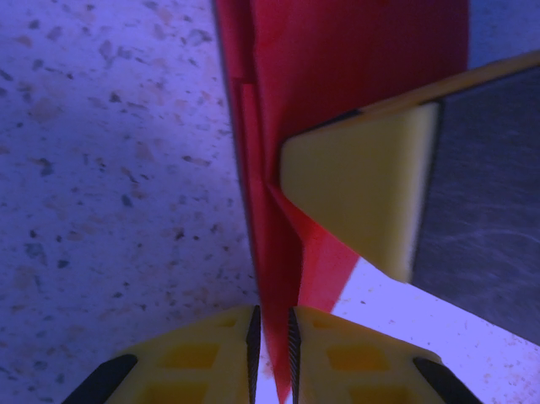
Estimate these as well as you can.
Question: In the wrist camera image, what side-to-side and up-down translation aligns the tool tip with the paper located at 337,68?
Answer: 0.7in to the right; 2.5in up

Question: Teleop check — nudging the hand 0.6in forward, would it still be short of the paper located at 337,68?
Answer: yes

